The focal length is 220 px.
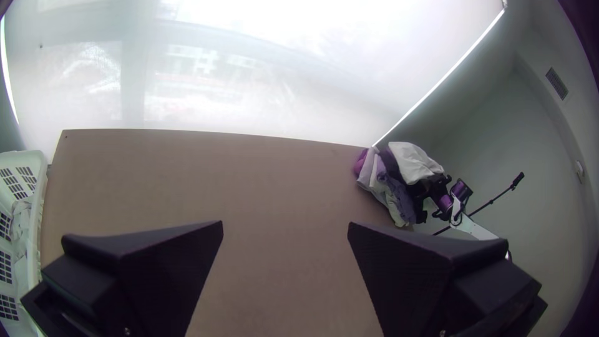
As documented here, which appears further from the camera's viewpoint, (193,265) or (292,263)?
(292,263)

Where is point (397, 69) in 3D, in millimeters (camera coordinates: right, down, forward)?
(489, -447, 763)

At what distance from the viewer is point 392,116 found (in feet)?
3.461

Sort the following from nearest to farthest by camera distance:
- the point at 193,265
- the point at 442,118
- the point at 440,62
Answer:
the point at 193,265, the point at 440,62, the point at 442,118

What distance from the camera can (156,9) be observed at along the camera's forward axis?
0.330 metres

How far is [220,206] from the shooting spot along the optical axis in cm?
46.4

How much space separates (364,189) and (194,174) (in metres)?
0.579

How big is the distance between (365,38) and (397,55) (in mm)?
204

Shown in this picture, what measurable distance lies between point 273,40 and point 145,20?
0.363m

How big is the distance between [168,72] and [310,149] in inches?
20.47

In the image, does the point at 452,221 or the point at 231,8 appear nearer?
the point at 231,8

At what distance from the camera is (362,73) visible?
0.742 metres

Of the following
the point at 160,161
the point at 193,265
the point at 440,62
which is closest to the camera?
the point at 193,265

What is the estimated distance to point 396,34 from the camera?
1.975 ft

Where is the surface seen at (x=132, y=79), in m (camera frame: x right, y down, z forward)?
(-0.431, -0.265, 0.457)

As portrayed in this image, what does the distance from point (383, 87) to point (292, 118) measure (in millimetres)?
446

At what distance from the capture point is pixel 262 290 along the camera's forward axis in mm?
398

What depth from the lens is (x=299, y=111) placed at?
2.705 ft

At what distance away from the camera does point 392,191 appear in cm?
69.8

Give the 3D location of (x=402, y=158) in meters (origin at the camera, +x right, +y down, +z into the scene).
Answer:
(0.425, -0.052, 0.688)

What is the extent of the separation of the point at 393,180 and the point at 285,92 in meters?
0.488

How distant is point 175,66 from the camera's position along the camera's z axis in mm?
492
